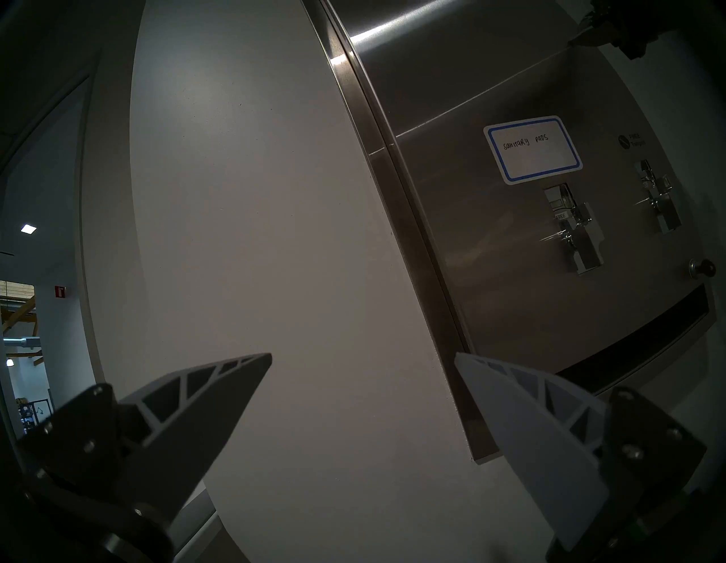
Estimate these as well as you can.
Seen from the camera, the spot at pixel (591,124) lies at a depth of 24 centimeters.
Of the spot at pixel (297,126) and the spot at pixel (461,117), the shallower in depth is the spot at pixel (461,117).
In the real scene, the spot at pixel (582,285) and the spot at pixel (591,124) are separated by 17 centimeters, point to point.
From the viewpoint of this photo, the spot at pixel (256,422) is 26 centimeters away.
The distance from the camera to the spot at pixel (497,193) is 24 centimeters.
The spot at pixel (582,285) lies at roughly 23 centimeters from the camera.
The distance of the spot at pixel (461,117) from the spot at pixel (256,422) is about 36 centimeters.
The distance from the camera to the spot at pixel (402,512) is 25 centimeters.
